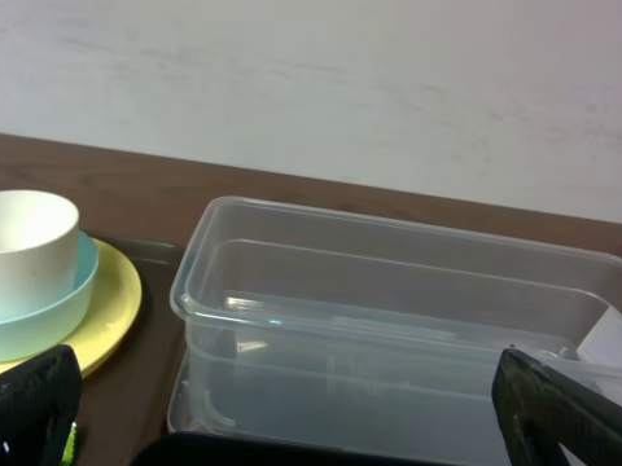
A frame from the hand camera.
The pale blue bowl @ (52, 311) to the spot at (542, 171), how far? Reply in plain English.
=> The straight-line distance between the pale blue bowl @ (52, 311) and the spot at (542, 171) is 25.1in.
Tell me the distance from the viewpoint to the pale blue bowl @ (52, 311). Reply in plain English.
=> The camera sees the pale blue bowl @ (52, 311) at a depth of 9.8in.
Please determine how far apart the spot at (513, 82) and the spot at (29, 30) are. Reply in plain English.
=> The direct distance between the spot at (513, 82) and the spot at (29, 30) works out to 24.6in.
the spot at (319, 244) or the spot at (29, 30) nearer to camera
Reply in plain English.
=> When the spot at (319, 244) and the spot at (29, 30) are compared by distance to the camera, the closer is the spot at (319, 244).
Taking 6in as the threshold, is the spot at (47, 414) beyond it from the camera? (Y/N)
=> N.
